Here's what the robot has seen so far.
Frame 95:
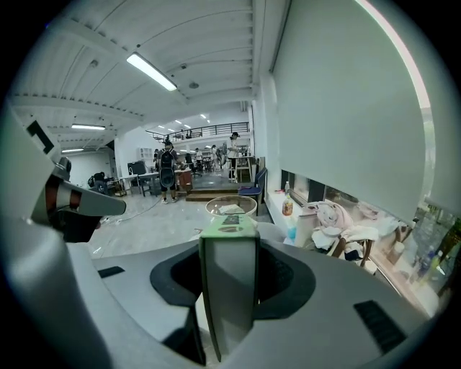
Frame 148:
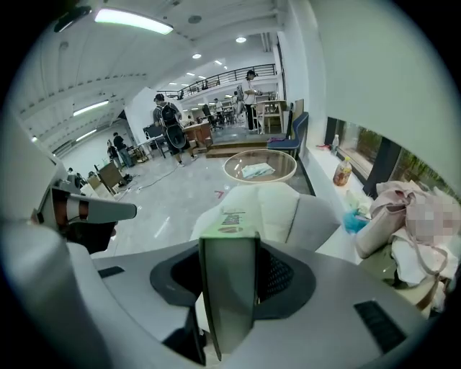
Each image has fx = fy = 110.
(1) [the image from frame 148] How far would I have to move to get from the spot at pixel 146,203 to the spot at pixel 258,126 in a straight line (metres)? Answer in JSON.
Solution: {"result_m": 2.98}
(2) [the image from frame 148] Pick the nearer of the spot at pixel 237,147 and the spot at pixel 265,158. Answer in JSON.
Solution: {"result": "spot at pixel 265,158"}
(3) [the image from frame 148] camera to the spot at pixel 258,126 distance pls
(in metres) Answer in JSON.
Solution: {"result_m": 2.59}
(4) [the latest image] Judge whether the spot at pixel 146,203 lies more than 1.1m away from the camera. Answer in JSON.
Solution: {"result": true}
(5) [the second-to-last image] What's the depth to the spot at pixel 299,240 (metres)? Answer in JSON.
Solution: {"result_m": 0.56}
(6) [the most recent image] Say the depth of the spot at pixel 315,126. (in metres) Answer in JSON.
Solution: {"result_m": 1.03}
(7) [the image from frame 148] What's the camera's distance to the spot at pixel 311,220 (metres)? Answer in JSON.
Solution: {"result_m": 0.45}
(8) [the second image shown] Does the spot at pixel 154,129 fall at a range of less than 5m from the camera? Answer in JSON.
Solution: {"result": true}
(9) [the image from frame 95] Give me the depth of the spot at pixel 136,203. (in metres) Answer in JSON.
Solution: {"result_m": 2.53}
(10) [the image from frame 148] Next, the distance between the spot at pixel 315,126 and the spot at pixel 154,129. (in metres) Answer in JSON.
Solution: {"result_m": 4.72}
